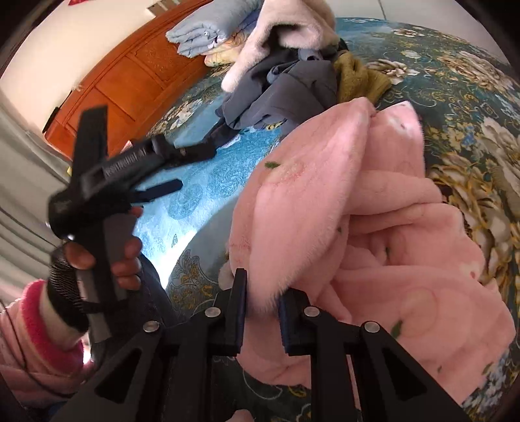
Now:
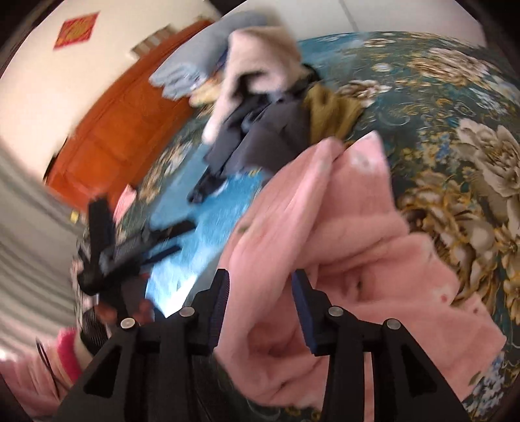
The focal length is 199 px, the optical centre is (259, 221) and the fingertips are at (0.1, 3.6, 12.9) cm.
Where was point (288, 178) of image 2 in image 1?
[321, 124]
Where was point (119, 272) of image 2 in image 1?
[107, 197]
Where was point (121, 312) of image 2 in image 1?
[100, 261]
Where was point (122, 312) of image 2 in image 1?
[101, 261]
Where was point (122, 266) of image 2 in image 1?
[113, 186]
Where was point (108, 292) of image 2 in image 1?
[86, 230]
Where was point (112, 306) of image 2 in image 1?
[90, 253]
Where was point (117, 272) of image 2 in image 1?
[104, 195]
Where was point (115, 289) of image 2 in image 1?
[96, 227]
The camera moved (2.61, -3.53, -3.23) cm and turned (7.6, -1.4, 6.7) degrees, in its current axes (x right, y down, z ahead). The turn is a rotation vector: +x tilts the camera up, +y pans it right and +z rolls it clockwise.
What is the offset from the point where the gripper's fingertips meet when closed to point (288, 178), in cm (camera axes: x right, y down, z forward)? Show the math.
In image 1: (321, 124)
Lens distortion: too large to triangulate
Depth ≈ 15.9 cm
Right of the camera ≈ 2.4 cm
Down from the camera ≈ -3.6 cm
From the fingertips = (right, down, depth) - fingertips = (2.4, -3.6, 15.9) - (0.1, 3.6, 12.9) = (2.3, -7.2, 3.0) cm
If I closed now, would that point be between the fingertips? no
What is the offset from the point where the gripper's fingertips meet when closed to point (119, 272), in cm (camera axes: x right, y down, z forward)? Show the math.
In image 1: (107, 197)
Lens distortion: too large to triangulate
Depth ≈ 15.7 cm
Right of the camera ≈ -13.8 cm
Down from the camera ≈ 5.0 cm
From the fingertips = (right, down, depth) - fingertips = (-13.8, 5.0, 15.7) - (0.1, 3.6, 12.9) = (-13.9, 1.4, 2.8) cm
If I closed now, would that point be between the fingertips? no
